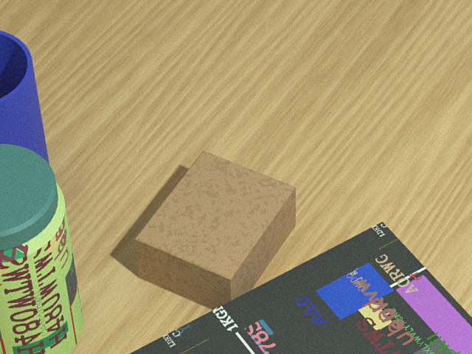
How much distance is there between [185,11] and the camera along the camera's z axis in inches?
45.50

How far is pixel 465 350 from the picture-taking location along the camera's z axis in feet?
3.013

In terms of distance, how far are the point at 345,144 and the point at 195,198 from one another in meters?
0.132

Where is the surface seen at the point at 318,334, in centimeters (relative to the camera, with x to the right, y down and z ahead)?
(4.8, 9.2, 92.9)

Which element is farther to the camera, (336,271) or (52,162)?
(52,162)

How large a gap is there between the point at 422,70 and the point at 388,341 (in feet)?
0.835

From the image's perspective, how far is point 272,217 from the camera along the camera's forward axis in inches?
38.22

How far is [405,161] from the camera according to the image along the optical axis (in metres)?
1.052

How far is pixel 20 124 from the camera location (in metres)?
0.985

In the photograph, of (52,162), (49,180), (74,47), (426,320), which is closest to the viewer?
(49,180)

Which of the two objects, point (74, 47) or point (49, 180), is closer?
point (49, 180)

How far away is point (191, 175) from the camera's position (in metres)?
0.995

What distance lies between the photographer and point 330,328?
3.055ft

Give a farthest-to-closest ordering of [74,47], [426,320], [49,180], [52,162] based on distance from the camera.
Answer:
[74,47] → [52,162] → [426,320] → [49,180]

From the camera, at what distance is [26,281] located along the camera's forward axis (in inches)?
34.44

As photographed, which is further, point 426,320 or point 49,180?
point 426,320

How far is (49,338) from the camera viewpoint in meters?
0.920

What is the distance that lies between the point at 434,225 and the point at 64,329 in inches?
9.80

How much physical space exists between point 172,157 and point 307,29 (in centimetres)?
15.4

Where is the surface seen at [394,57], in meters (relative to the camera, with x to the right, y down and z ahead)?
(0.112, -0.084, 1.118)

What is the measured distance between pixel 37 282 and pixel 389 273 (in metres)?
0.216

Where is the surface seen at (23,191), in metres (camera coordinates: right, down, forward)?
(-0.116, 0.008, 0.865)

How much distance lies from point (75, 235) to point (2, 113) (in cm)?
9.8
